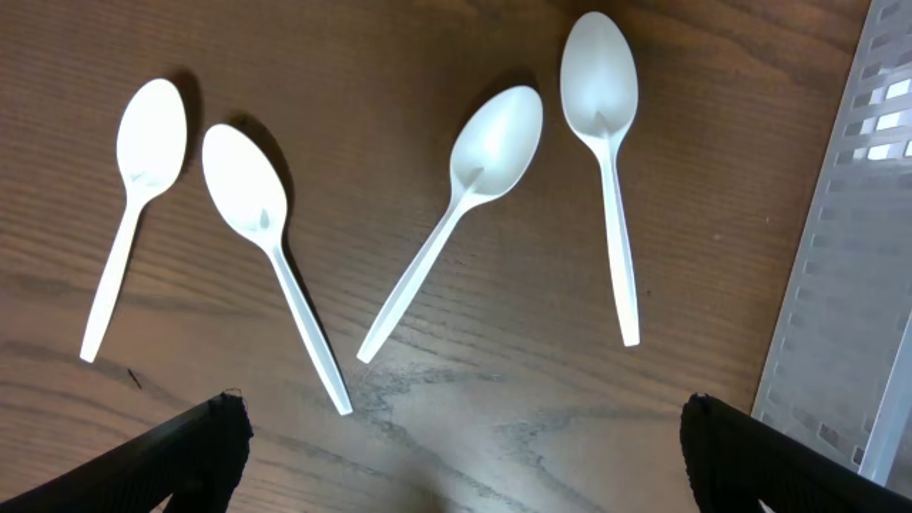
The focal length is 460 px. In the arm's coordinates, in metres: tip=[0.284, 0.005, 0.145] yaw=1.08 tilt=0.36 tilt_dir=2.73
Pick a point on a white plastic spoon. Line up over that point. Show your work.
White plastic spoon: at (495, 144)
Spot straight below the gripper: (466, 292)
Error right in the image ≈ 0.014 m
Error up in the image ≈ 0.076 m
Image right, in the arm's axes = (cos(yaw), sin(yaw)) = (cos(1.08), sin(1.08)) = (0.471, 0.882)
Image up, in the arm's axes = (-sin(yaw), cos(yaw)) = (-0.882, 0.471)
Move = error right × image right + error up × image up = 0.014 × (0.471, 0.882) + 0.076 × (-0.882, 0.471) = (-0.060, 0.048) m
Goal = tip + move = (0.284, 0.005) + (-0.060, 0.048) = (0.224, 0.053) m
Distance to move = √((-0.060)² + 0.048²) = 0.077 m
Already lined up (within 0.02 m)? 0.077 ≥ 0.02, so no
